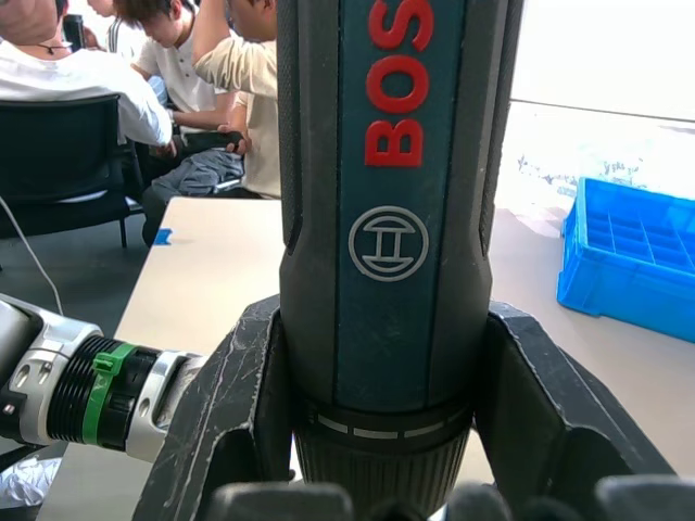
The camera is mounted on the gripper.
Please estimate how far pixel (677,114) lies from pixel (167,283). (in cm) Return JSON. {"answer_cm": 100.6}
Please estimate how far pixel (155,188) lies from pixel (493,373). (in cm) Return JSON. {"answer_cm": 147.4}
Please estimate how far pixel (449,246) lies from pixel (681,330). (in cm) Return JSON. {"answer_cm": 50.9}
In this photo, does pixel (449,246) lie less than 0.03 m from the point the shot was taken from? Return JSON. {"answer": false}
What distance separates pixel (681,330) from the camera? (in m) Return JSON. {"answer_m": 0.438}
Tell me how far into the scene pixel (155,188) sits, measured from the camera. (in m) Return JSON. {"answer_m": 1.370}
